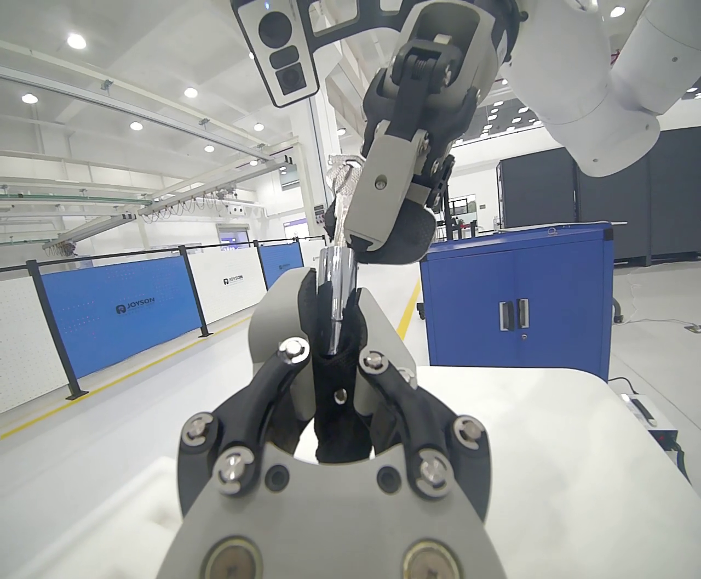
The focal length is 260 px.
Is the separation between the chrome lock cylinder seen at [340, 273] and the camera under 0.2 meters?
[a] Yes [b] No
[a] Yes

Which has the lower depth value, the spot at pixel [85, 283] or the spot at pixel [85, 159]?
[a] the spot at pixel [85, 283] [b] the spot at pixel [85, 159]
[a] the spot at pixel [85, 283]

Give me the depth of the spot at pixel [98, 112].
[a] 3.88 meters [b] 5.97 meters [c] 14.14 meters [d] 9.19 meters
[a] 3.88 meters

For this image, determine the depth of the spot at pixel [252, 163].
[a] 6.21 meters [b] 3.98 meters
[a] 6.21 meters

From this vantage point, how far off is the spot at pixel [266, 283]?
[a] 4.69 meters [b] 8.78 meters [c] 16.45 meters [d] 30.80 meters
[a] 4.69 meters

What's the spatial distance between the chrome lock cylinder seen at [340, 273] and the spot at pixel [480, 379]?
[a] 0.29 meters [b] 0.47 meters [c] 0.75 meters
[b] 0.47 meters

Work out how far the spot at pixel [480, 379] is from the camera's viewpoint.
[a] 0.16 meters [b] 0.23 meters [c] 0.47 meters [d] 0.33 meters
[c] 0.47 meters

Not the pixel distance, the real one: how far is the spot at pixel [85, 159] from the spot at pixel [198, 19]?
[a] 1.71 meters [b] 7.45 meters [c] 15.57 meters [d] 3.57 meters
[d] 3.57 meters

